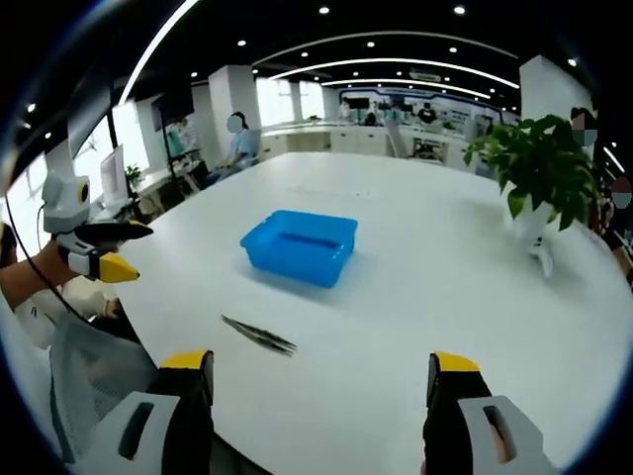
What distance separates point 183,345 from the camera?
233mm

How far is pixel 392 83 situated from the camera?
411.4 centimetres

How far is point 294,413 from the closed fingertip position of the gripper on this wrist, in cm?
11.7

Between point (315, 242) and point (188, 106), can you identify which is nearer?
point (315, 242)

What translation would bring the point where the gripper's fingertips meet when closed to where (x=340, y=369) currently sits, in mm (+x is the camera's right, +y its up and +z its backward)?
(20, -69, -82)

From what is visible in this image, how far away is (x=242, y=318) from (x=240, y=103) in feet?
14.04

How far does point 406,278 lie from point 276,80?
6144mm

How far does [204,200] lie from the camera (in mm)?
693

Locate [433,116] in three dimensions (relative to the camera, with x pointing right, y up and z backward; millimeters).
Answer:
(2816, 3347, -3764)

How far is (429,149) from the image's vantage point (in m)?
3.93

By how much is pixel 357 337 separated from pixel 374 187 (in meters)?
0.50

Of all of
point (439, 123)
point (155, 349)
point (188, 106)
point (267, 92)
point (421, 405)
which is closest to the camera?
point (421, 405)

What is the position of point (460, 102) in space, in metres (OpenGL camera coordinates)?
(3.371, 3.580, -3.141)

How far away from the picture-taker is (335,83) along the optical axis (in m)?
4.73

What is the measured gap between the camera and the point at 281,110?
4.64 meters

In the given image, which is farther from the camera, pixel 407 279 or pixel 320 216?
pixel 320 216

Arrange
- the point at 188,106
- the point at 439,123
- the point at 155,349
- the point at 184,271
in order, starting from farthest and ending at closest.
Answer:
the point at 439,123 > the point at 188,106 > the point at 184,271 > the point at 155,349

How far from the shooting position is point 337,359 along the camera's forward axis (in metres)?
0.22

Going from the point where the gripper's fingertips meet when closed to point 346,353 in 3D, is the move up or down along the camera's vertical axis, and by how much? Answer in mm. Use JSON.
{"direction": "down", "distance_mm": 56}

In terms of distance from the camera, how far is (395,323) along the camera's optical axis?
0.815 feet

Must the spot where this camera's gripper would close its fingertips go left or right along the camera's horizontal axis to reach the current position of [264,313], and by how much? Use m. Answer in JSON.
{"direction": "left", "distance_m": 0.081}

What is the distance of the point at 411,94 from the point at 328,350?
5.88 meters

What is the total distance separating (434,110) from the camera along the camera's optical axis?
3.65 metres

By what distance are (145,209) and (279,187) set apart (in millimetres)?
2924

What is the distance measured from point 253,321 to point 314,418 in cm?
15.4

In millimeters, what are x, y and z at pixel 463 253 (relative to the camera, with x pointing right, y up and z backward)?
(281, -3, -338)

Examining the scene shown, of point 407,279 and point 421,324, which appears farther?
point 407,279
